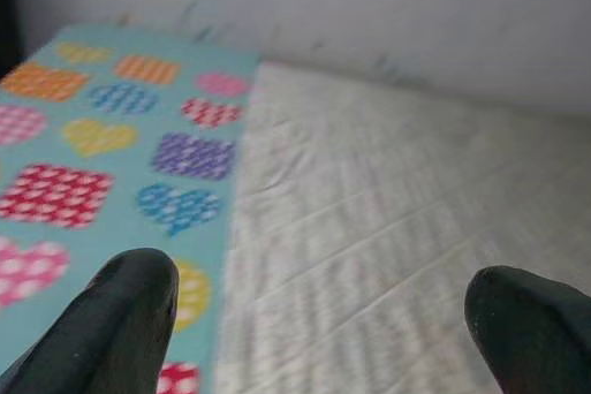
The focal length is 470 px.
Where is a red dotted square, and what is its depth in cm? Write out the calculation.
Location: (65, 197)
Endpoints: (6, 189), (102, 202)
Apparent size = sqrt((102 - 6)**2 + (202 - 189)**2) = 97 px
True size ~ 13.5 cm
Distance = focal length * true size / apparent size = 470 * 13.5 / 97 = 65.4 cm
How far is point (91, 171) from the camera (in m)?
0.748
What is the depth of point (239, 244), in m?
0.679
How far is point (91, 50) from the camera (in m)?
1.080
